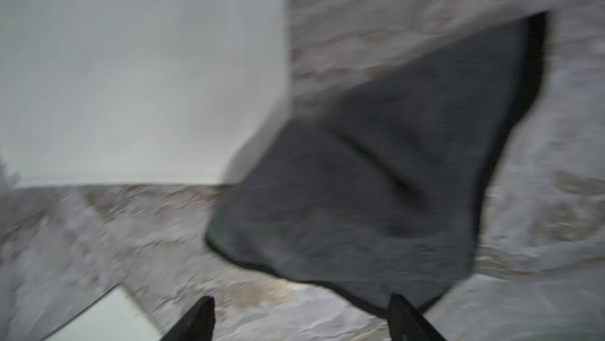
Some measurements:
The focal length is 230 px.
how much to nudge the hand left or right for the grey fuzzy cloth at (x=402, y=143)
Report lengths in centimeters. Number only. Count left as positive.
-6
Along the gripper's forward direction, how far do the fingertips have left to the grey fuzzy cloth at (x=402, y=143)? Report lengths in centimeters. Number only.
8
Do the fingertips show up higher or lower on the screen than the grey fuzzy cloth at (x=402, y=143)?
lower
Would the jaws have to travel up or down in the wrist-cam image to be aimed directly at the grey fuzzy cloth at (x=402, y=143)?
up
